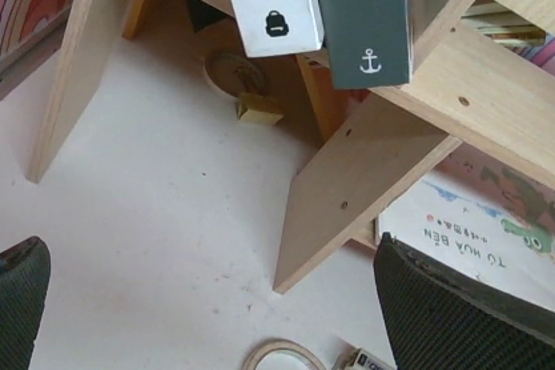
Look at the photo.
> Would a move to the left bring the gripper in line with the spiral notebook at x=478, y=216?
no
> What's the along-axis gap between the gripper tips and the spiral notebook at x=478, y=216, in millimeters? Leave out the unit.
202
